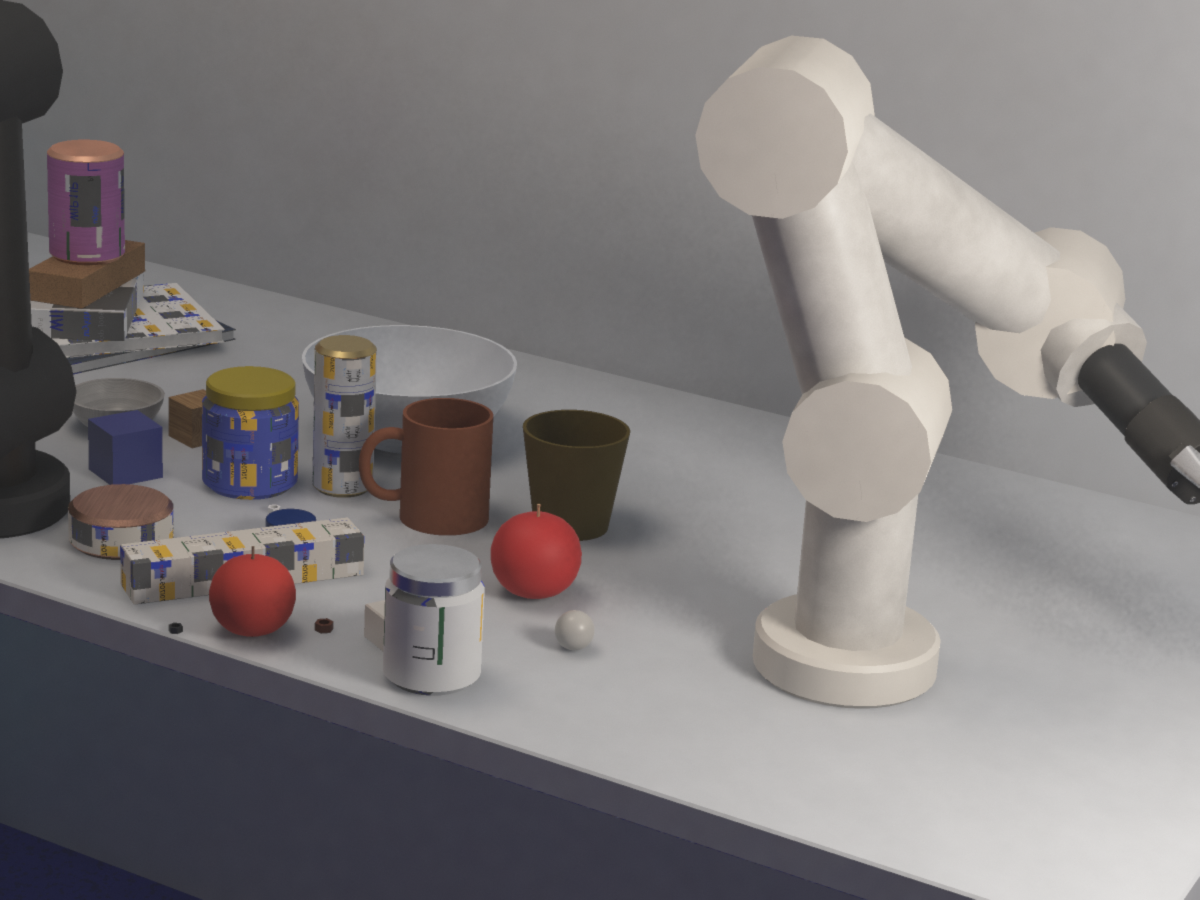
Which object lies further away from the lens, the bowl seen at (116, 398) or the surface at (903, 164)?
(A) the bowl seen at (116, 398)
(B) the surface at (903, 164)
A

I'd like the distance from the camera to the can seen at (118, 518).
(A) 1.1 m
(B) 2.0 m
B

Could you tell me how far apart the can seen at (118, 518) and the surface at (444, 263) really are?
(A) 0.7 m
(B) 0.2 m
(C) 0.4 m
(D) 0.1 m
A

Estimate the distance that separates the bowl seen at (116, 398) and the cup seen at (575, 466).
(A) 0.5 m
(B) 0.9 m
A

